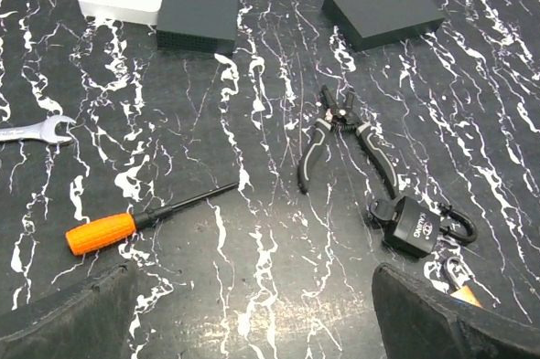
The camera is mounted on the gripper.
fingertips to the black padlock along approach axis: 19.2 centimetres.
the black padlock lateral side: Right.
